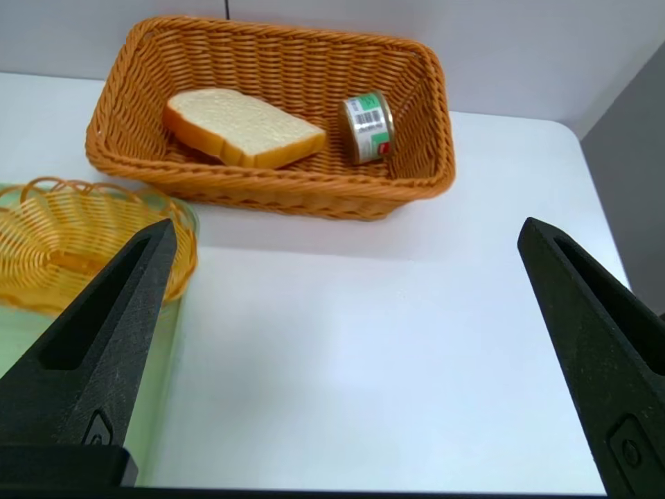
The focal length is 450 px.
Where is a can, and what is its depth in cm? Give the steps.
Position in the image: (366, 116)
Edge pixels: (359, 95), (376, 159)
Apparent span = sqrt((376 - 359)^2 + (159 - 95)^2) = 66 px
Real span ≈ 5.9 cm
Distance from the camera = focal length * real span / apparent span = 450 * 5.9 / 66 = 40.2 cm
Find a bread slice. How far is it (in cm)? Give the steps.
Position in the image: (222, 120)
Edge pixels: (171, 98), (299, 158)
Apparent span = sqrt((299 - 171)^2 + (158 - 98)^2) = 141 px
Real span ≈ 13.4 cm
Distance from the camera = focal length * real span / apparent span = 450 * 13.4 / 141 = 42.8 cm
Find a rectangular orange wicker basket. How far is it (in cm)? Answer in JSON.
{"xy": [295, 66], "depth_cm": 45.3}
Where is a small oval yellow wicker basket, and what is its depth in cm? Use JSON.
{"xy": [40, 240], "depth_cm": 37.3}
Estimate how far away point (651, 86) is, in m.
0.717
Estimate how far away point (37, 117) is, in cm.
47.4
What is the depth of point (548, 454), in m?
0.332
